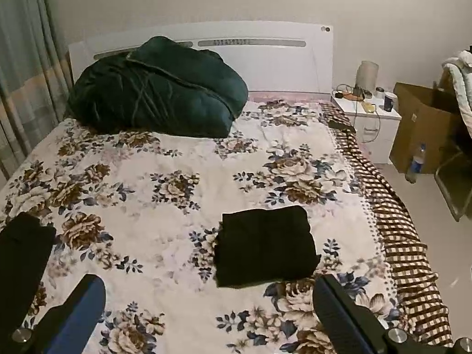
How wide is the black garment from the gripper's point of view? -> 30.4cm.
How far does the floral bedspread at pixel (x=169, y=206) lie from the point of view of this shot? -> 95.9cm.
